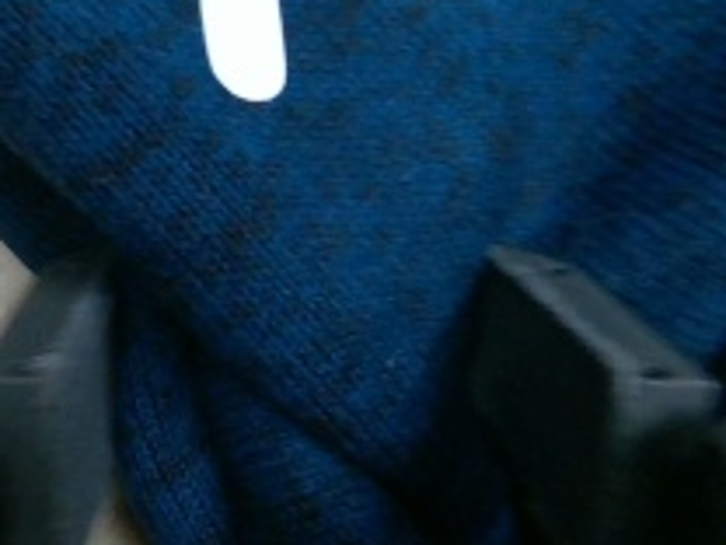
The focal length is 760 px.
**Question:** hey which is further back, the surface at x=570, y=518 or the surface at x=504, y=232
**Answer:** The surface at x=504, y=232

**Question:** How far is it from the surface at x=696, y=473 over to the surface at x=298, y=82, in centimetres?
**Answer:** About 5.4 centimeters

**Question:** Estimate how far from the lens the surface at x=322, y=473 is. I need it in centimetres.
**Answer:** About 8.3 centimeters

**Question:** Need depth of the surface at x=574, y=326 from the camera. I need it in centimetres.
**Answer:** About 7.8 centimeters

